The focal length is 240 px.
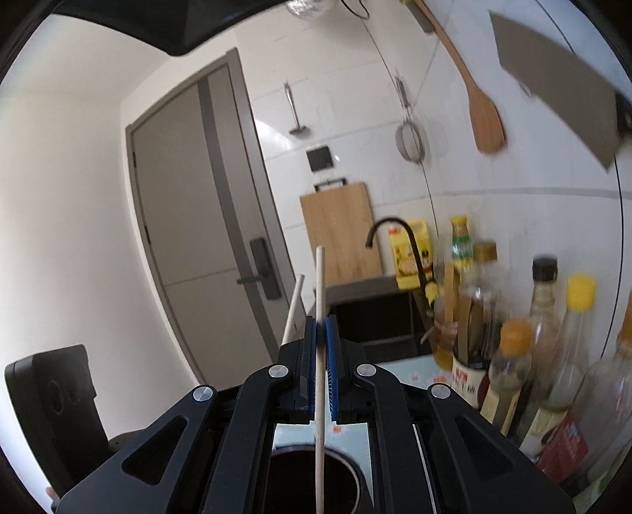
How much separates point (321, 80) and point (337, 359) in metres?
1.032

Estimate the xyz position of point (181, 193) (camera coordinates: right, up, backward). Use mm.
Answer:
(-679, 350, -1066)

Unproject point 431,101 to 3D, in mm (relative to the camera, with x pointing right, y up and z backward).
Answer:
(281, 391, -446)

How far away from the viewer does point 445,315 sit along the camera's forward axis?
14.26 inches

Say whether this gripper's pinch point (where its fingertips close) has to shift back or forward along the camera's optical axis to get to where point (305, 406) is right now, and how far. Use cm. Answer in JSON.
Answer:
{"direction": "back", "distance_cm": 6.3}

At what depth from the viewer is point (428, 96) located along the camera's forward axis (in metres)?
0.455

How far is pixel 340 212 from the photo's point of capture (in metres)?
0.883

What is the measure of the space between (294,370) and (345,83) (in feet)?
3.330

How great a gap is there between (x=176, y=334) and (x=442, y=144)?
162.5 centimetres

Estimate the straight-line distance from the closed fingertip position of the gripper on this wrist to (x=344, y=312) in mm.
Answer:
783

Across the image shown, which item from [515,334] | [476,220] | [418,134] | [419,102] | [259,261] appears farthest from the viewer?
[259,261]

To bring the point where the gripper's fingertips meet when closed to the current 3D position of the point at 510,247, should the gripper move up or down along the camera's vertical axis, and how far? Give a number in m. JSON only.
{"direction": "up", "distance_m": 0.062}

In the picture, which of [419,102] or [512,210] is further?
[419,102]

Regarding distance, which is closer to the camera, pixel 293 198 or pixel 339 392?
pixel 339 392

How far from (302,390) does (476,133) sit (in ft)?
1.396

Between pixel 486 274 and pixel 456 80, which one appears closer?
pixel 486 274

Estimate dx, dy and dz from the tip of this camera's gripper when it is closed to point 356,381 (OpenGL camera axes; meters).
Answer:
(0.013, -0.004, 0.054)

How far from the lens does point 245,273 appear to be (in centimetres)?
108.1

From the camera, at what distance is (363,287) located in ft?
2.975

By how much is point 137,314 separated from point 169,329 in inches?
9.76

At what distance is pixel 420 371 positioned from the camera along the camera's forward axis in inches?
16.26

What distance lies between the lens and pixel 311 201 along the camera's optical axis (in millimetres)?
898

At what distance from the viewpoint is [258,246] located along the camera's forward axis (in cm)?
102.0

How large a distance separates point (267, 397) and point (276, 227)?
948 mm

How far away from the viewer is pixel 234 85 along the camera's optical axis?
0.862 meters

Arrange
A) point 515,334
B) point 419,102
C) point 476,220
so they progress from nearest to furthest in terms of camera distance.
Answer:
point 515,334 < point 476,220 < point 419,102

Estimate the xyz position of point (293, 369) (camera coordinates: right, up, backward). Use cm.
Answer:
(-0.8, -3.9, -8.2)
